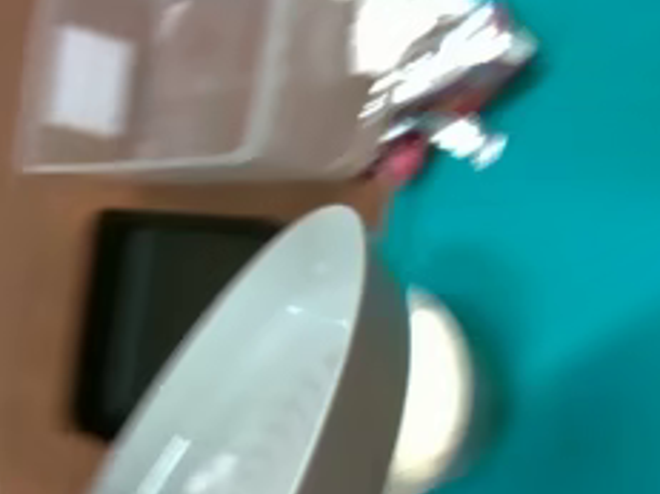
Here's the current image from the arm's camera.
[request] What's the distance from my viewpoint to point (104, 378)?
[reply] 0.800 metres
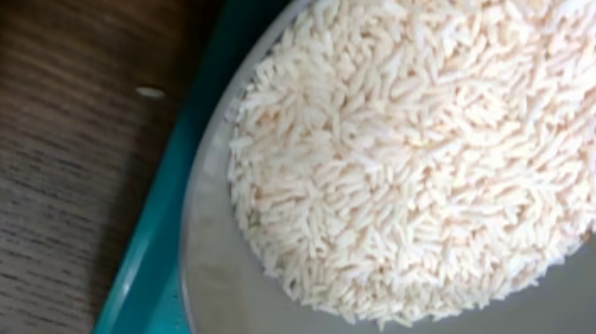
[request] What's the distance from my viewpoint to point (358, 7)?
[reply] 0.107 metres
